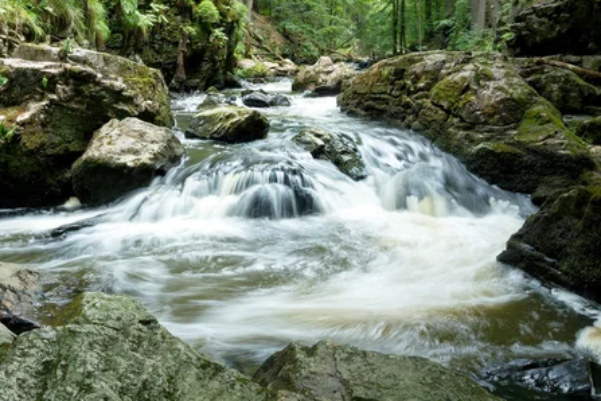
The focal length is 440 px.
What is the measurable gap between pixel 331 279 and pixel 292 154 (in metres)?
3.91

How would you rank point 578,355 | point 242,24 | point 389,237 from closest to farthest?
point 578,355 → point 389,237 → point 242,24

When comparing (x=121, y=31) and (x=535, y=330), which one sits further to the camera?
(x=121, y=31)

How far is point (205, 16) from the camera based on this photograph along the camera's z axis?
14054 mm

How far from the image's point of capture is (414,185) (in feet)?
23.8

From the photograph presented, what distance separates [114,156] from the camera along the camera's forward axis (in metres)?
6.33

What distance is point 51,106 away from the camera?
6.48 metres

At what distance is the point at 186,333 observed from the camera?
11.9 feet

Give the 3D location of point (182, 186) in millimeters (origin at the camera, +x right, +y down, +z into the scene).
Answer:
(-1855, -225, 6836)

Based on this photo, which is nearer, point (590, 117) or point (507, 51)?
point (590, 117)

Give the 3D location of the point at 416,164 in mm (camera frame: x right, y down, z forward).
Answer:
(2076, -651, 8029)

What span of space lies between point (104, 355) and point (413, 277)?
3.47 meters

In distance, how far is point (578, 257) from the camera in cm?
417

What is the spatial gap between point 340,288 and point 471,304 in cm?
120

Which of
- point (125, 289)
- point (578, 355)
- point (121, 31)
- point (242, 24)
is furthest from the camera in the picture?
point (242, 24)

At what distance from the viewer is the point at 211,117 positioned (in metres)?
9.13

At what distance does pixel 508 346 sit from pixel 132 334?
2716 millimetres

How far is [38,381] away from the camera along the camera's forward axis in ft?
5.69

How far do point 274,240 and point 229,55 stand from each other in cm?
1250

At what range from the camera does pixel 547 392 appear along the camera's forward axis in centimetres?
285

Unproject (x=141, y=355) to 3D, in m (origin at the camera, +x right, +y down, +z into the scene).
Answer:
(-0.72, 0.70, 2.01)

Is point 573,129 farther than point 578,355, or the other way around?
point 573,129

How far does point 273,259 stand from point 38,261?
2.63 meters
